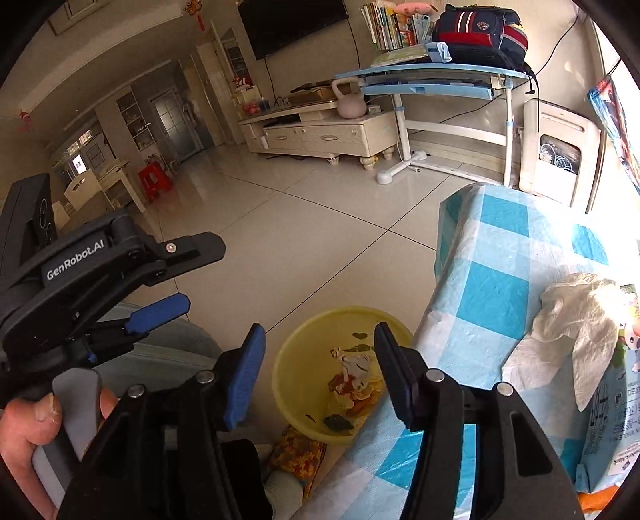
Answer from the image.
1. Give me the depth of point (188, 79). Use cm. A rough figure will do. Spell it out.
Two hundred ninety-eight centimetres.
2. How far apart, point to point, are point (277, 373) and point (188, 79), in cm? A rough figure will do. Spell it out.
Five hundred four centimetres.
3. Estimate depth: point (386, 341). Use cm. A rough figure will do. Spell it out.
Ten centimetres.
